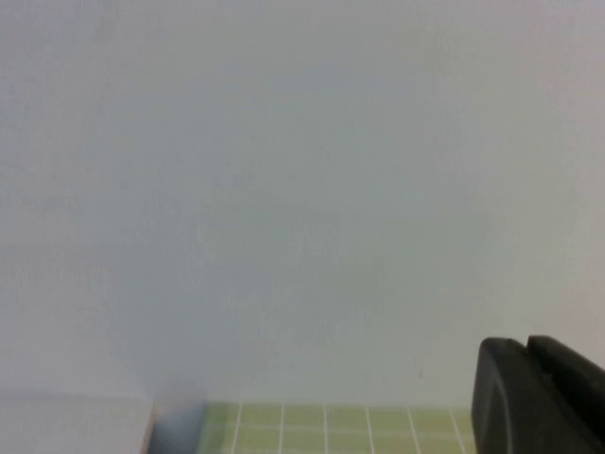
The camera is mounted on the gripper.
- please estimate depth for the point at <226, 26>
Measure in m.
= 0.494
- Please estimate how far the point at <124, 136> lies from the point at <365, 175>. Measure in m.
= 0.229
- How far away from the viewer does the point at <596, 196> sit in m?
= 0.553
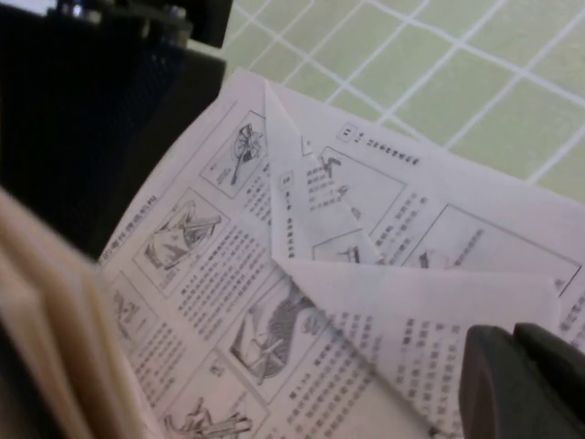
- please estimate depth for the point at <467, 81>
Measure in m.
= 0.303
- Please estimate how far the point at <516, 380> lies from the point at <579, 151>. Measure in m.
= 0.192
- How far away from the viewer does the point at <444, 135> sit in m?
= 0.288
